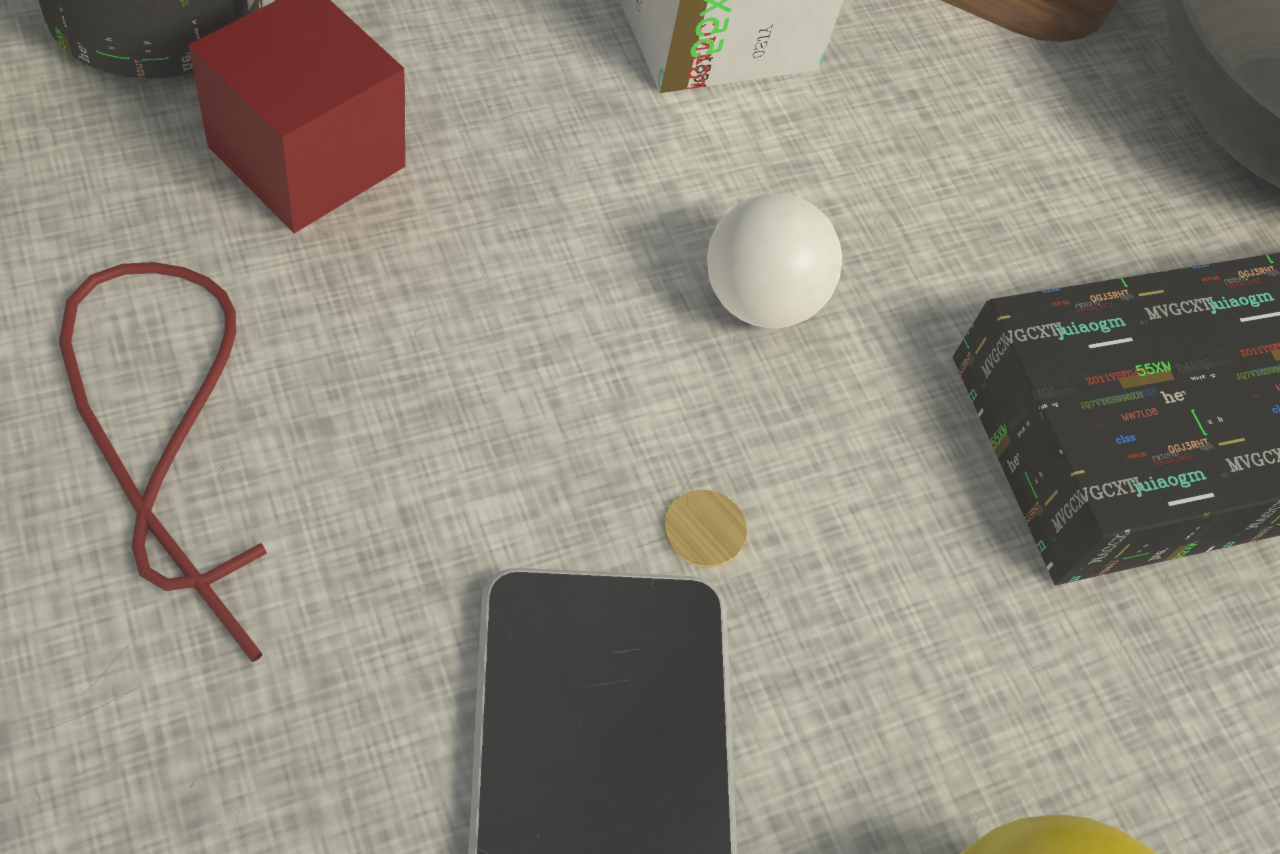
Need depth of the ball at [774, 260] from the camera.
roughly 41.8 centimetres
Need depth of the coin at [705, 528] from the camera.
roughly 41.0 centimetres
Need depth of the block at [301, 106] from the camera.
roughly 41.2 centimetres
